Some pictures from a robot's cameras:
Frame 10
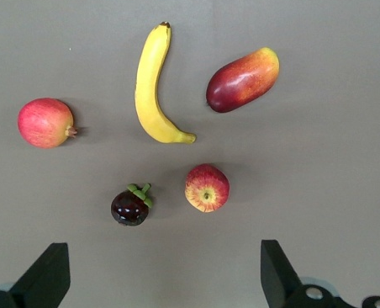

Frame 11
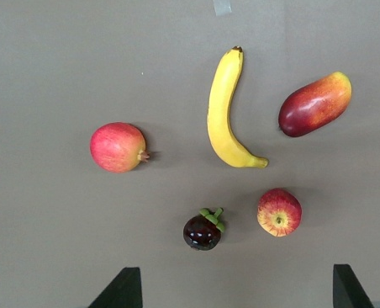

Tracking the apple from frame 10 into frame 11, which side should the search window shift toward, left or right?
Right
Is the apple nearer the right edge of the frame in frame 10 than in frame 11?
No
